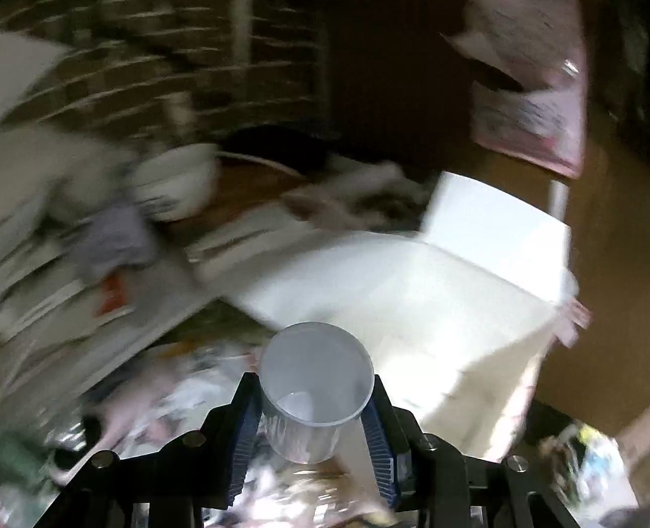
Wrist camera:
camera range to the spot at 320,192 = 38 cm
direct distance the spot at 331,253–the spot at 315,326 = 16 cm
viewer distance to the spot at 240,174 = 40 cm
the spot at 315,326 vs the spot at 163,230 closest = The spot at 315,326
d(the spot at 320,192, the spot at 200,414) = 30 cm
closer to viewer the spot at 200,414 vs the spot at 177,447 = The spot at 177,447
measured depth of the spot at 331,253 = 27 cm
